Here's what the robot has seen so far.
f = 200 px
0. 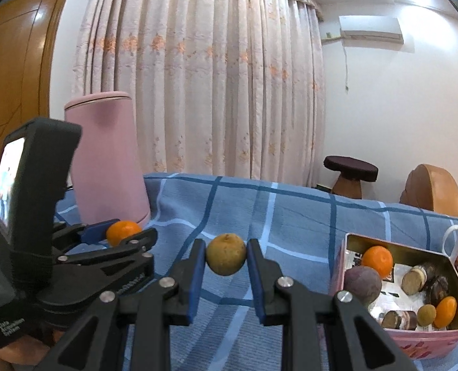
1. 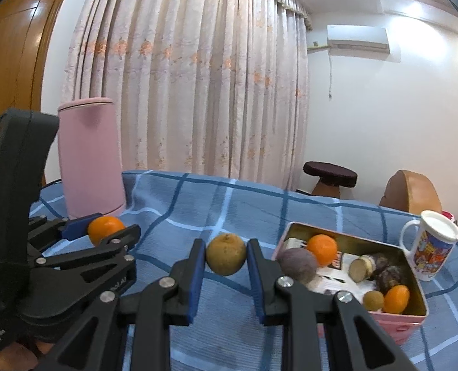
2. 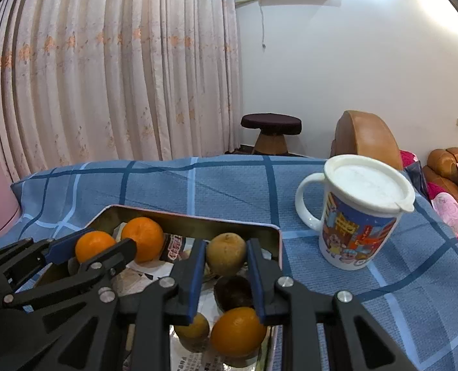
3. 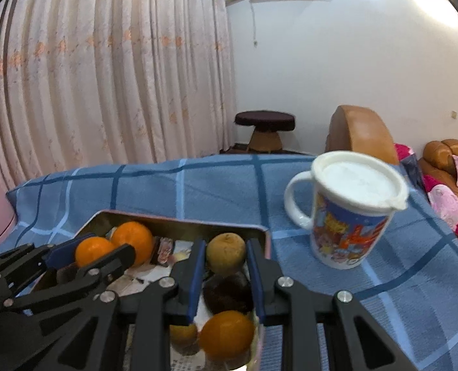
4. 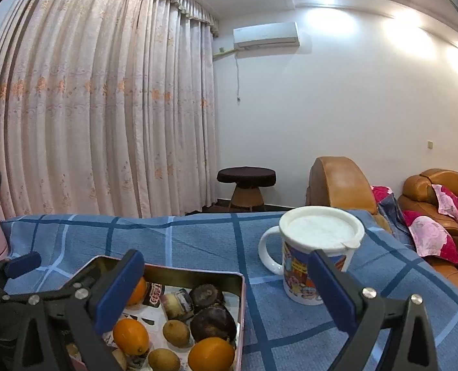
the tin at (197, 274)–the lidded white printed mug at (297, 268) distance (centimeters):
11.0
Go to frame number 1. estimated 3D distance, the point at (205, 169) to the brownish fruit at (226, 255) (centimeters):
140.8
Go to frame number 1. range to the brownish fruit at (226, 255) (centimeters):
10.8
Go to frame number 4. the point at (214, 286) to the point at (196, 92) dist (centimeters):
219.0
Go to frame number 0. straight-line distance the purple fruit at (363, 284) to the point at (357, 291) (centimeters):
0.9
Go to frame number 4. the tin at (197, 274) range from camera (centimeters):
20.4
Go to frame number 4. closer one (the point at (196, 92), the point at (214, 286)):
point at (214, 286)
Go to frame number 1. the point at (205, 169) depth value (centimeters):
149.5
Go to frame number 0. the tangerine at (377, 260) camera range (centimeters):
17.9
